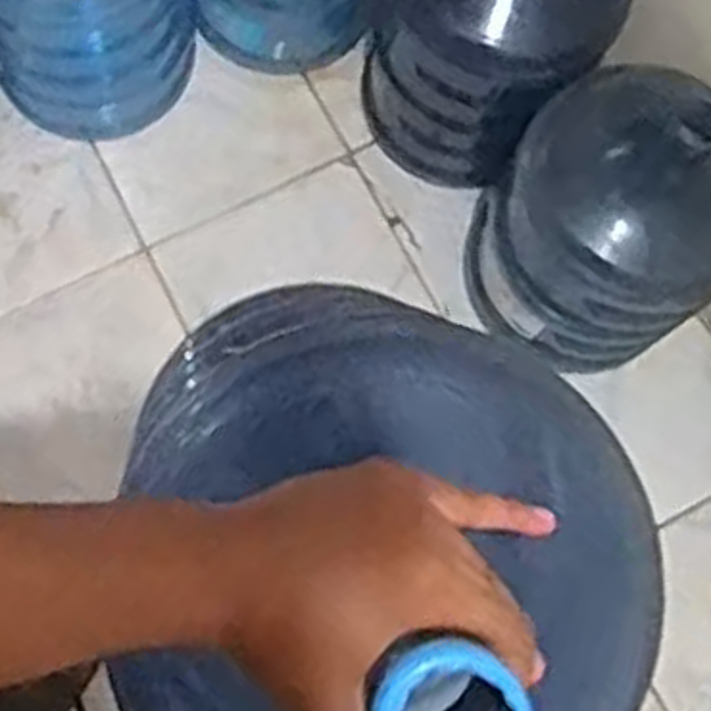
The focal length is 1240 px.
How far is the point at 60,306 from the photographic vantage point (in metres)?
1.514

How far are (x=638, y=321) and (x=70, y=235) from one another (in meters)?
0.691

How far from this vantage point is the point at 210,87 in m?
1.585

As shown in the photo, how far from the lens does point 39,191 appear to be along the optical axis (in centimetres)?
152.0

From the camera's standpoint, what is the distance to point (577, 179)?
1243 millimetres

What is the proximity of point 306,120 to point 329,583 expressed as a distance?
3.883 ft

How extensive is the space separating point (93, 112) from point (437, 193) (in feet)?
1.478

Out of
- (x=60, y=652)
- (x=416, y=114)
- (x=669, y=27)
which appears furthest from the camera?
(x=416, y=114)

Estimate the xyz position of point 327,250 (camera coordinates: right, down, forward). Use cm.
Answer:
(-3.5, -13.2, 154.9)

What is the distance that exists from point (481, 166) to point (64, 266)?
53.6cm

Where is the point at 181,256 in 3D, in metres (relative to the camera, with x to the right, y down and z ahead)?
(-0.218, -0.124, 1.538)

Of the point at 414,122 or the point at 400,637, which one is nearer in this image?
the point at 400,637

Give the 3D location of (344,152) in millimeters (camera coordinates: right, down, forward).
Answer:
(-13, -261, 1580)

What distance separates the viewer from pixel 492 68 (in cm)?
135.2

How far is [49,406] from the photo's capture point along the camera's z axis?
59.25 inches

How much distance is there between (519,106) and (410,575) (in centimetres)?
99.4

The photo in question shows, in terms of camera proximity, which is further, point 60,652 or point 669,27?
point 669,27

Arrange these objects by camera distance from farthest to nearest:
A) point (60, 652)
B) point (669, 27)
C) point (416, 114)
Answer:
1. point (416, 114)
2. point (669, 27)
3. point (60, 652)

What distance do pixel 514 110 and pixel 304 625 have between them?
1009 millimetres

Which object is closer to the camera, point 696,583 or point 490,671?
point 490,671

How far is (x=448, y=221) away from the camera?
5.150 feet

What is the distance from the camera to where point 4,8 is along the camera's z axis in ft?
4.563

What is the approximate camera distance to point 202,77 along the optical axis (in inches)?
62.26
